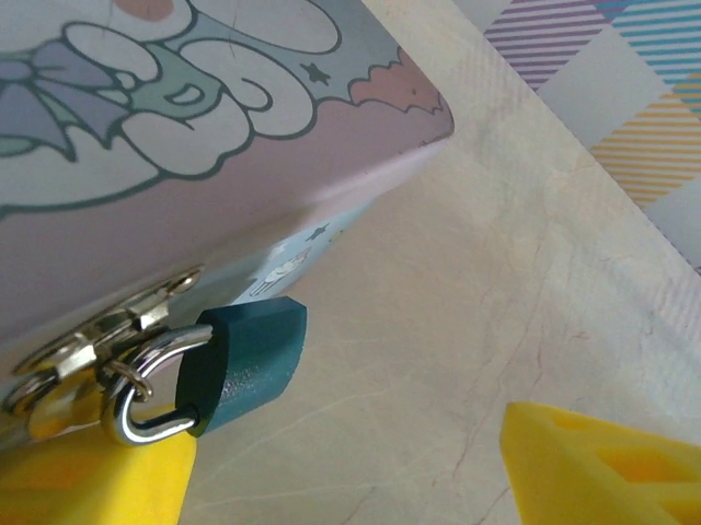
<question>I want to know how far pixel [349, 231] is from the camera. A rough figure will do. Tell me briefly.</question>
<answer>17 centimeters, roughly.</answer>
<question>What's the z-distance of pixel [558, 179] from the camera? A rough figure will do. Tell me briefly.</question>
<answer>Maybe 34 centimeters.</answer>
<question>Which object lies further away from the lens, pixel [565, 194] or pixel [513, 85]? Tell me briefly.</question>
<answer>pixel [513, 85]</answer>
